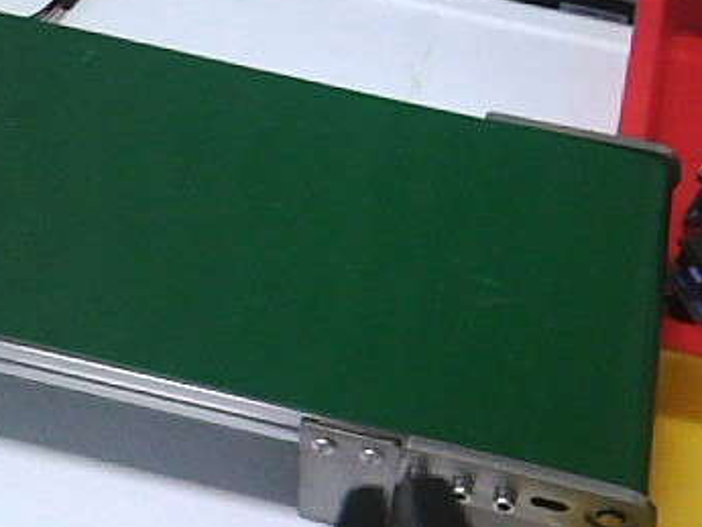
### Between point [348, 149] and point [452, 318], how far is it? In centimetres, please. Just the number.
8.5

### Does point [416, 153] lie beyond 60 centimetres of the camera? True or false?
False.

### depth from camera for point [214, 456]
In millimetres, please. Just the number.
381

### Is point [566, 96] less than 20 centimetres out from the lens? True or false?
False.

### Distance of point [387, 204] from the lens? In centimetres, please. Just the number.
36.9

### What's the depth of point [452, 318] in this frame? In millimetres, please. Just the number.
338

